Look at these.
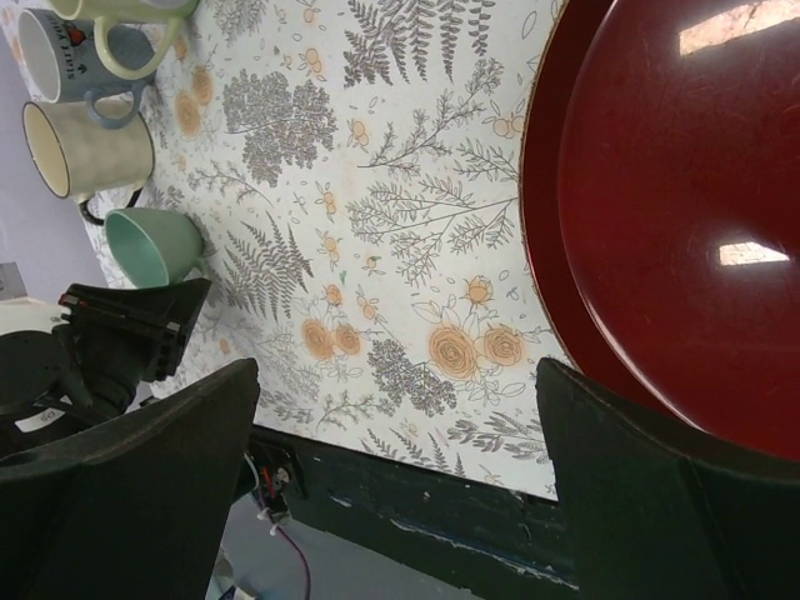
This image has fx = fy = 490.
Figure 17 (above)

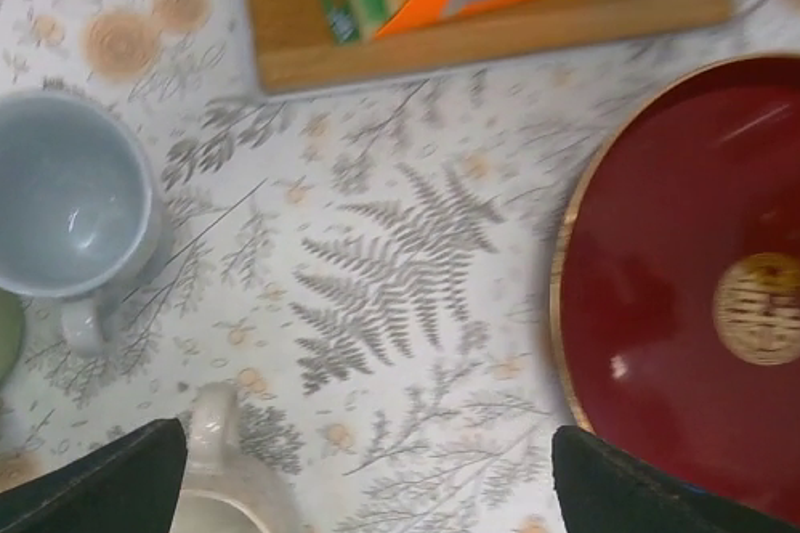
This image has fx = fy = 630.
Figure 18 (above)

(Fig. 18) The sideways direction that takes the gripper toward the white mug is left.
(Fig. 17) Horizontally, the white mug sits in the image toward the left.
